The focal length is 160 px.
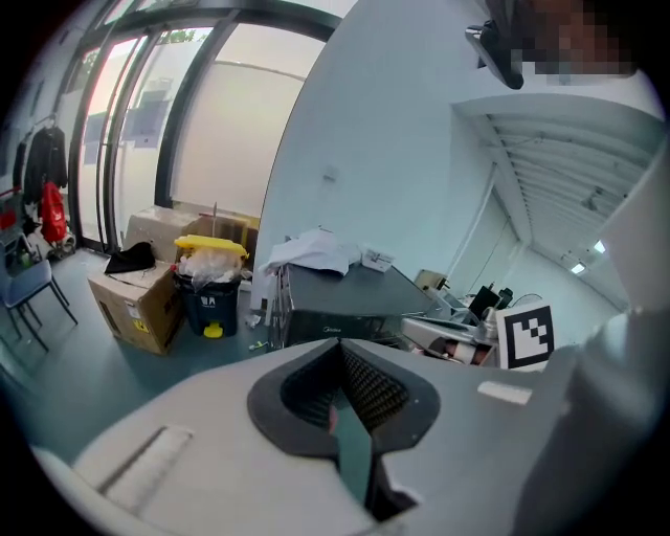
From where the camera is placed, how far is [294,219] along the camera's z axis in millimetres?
996

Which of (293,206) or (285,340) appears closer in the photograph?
(285,340)

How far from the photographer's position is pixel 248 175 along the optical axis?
103.0 cm

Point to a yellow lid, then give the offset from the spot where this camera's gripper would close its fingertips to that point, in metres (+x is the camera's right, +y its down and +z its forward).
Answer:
(213, 245), offset (-0.603, -0.157, 0.532)

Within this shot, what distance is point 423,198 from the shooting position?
123.0 centimetres

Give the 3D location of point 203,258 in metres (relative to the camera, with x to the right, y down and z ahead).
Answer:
(-0.662, -0.045, 0.648)

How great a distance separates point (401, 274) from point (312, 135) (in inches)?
37.60

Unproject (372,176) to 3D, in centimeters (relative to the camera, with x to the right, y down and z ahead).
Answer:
(24.7, -64.3, 101.7)

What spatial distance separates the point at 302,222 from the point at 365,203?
0.48 meters

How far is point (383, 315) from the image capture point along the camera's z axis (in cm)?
39.6

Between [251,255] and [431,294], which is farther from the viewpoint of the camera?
[431,294]

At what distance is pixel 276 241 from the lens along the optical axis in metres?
1.02

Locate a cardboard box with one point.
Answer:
(137, 297)

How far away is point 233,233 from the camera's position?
4.483ft

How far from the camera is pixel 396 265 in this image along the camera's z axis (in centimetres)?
148.2

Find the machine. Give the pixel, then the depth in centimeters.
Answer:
(344,305), 38.2 centimeters

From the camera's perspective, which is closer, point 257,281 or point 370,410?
point 370,410

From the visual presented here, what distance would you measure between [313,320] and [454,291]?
3.12 m

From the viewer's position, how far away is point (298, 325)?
0.33 m

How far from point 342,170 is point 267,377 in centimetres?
112.2

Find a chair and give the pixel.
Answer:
[25, 297]
